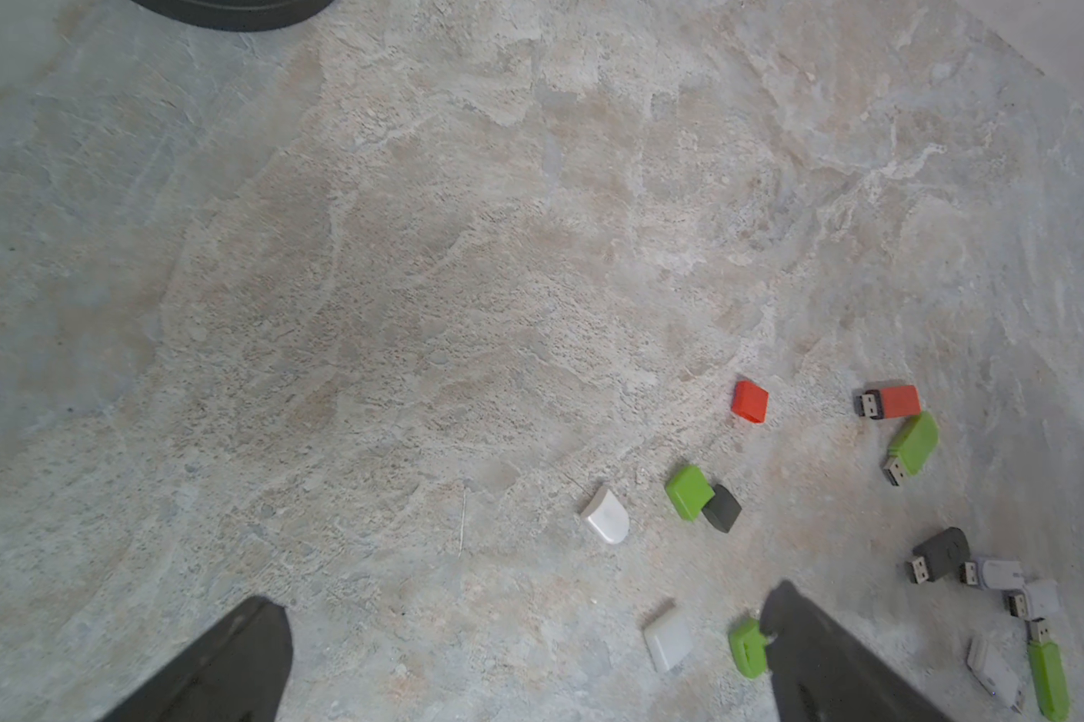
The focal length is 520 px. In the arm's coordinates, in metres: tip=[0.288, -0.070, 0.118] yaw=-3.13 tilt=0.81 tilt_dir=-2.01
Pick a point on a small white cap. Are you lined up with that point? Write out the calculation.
Small white cap: at (604, 511)
Where the gripper would land if lowered vertically: (410, 536)
Gap right in the image ≈ 0.078 m
Gap up in the image ≈ 0.006 m
Image right, in the arm's axes = (cos(yaw), sin(yaw)) = (cos(-3.13), sin(-3.13)) = (-1.000, -0.012)
Image up, in the arm's axes = (-sin(yaw), cos(yaw)) = (0.012, -1.000)
Move = gap right · image right + gap up · image up = 0.078 · (-1.000, -0.012) + 0.006 · (0.012, -1.000) = (-0.078, -0.007) m
Goal = tip + move = (0.288, -0.070) + (-0.078, -0.007) = (0.210, -0.077) m
Distance to move = √((-0.078)² + (-0.007)²) = 0.078 m
Lined up (within 0.02 m)? 0.078 ≥ 0.02, so no
